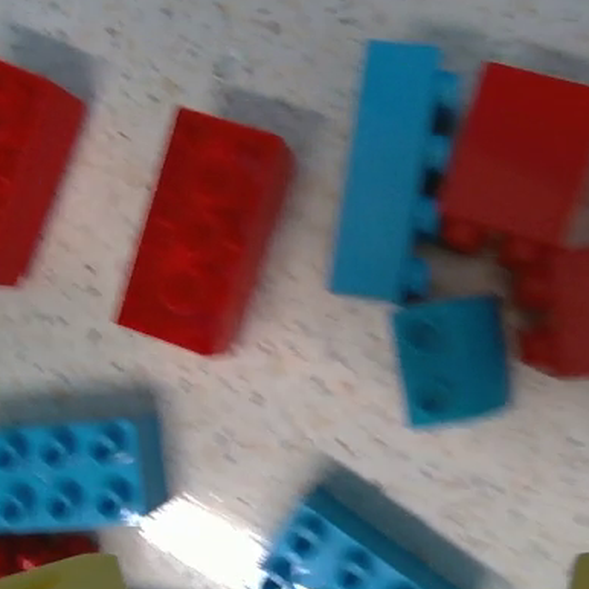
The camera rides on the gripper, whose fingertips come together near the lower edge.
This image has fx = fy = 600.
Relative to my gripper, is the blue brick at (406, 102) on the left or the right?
Right, judging by the image.
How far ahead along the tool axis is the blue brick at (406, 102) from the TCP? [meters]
0.092 m forward.
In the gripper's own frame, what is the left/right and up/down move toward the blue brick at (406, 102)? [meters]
It's 0.015 m right and 0.064 m up.
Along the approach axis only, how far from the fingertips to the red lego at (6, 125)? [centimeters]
The red lego at (6, 125): 11.7 cm.
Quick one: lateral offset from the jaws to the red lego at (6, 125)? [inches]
That's 3.9 in left.
